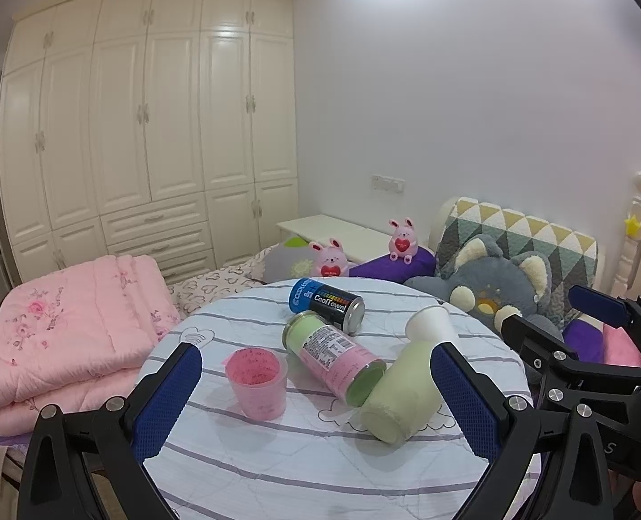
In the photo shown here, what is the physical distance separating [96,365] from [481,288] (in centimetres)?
117.4

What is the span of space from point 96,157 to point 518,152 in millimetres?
2286

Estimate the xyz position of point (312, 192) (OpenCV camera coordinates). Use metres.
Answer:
(-0.058, -0.523, 2.110)

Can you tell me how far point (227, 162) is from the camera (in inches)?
72.14

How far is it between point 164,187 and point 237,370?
1.742 meters

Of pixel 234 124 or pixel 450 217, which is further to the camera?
pixel 234 124

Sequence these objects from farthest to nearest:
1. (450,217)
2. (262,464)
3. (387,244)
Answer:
(387,244) → (450,217) → (262,464)

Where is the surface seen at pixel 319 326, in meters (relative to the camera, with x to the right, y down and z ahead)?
(-0.002, 0.083, 0.338)

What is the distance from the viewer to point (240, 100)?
1722 millimetres

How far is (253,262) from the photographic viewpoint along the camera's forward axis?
1.680 meters

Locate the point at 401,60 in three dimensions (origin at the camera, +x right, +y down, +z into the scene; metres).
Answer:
(0.436, -1.068, 1.149)

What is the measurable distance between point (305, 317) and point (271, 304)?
15.3cm

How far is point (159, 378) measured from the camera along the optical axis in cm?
7.6

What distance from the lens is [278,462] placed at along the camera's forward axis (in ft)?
0.720

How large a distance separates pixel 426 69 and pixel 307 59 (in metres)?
1.063

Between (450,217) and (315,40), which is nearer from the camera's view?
(450,217)

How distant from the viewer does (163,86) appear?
53.44 inches

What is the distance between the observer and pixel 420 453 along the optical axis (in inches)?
8.65

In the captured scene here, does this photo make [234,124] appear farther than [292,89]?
No

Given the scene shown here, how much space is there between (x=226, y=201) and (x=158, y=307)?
1187mm

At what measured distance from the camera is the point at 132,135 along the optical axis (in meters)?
1.352

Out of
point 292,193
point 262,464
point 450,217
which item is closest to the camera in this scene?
point 262,464

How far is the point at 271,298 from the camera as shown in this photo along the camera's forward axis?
0.513 metres
